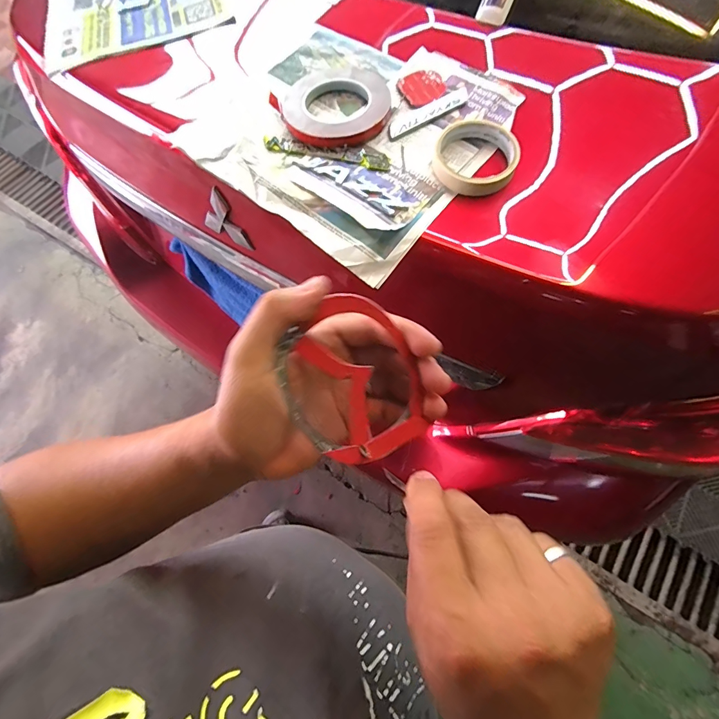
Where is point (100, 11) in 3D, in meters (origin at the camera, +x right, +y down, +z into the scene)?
(-0.406, -0.545, 0.624)

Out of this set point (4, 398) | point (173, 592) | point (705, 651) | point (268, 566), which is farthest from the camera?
point (4, 398)

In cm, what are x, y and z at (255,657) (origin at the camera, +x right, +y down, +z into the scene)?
(-6.5, 18.5, 24.8)

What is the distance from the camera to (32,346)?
1.741 m

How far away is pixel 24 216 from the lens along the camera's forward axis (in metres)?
2.189

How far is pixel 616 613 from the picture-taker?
47.86 inches

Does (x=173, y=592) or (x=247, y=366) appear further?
(x=173, y=592)

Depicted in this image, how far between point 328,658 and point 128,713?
0.126 m

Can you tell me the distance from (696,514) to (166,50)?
1.876 meters

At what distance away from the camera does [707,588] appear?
1.253 metres

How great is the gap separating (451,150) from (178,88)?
467mm

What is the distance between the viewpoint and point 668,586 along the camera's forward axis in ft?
4.143

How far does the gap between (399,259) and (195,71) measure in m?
0.505

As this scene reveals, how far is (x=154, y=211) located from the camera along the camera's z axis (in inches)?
34.33

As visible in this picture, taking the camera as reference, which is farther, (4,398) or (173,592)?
(4,398)

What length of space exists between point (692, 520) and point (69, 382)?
8.053 feet

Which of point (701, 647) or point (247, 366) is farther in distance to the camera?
point (701, 647)

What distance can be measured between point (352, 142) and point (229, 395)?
35.4 centimetres

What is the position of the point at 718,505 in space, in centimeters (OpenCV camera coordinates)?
(119.8, 48.7, 133.3)

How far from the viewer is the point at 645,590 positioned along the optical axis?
125.0 centimetres

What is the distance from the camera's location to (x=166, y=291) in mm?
998

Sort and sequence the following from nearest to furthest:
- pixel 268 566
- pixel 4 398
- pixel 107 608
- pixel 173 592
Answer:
pixel 107 608 → pixel 173 592 → pixel 268 566 → pixel 4 398

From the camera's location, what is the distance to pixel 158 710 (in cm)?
18.5
